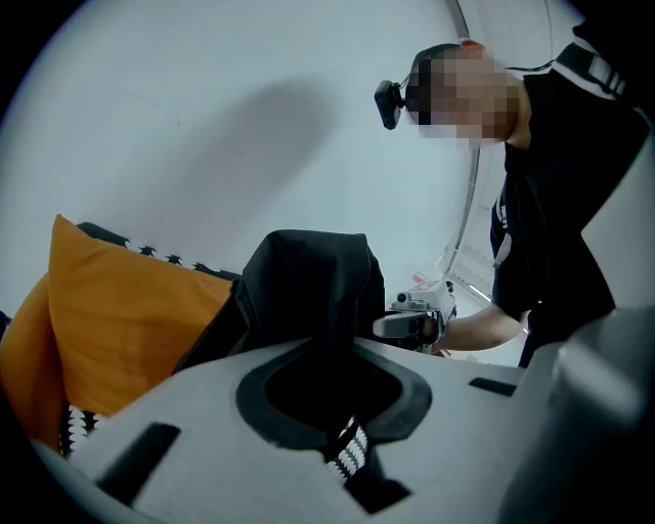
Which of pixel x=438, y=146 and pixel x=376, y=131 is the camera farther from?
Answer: Pixel x=438, y=146
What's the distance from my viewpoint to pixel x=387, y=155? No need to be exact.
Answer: Approx. 52 cm
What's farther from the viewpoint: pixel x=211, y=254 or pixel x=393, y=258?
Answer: Pixel x=393, y=258
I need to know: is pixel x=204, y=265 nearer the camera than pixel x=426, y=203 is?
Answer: Yes
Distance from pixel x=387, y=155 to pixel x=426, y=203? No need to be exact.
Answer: Approx. 64 cm
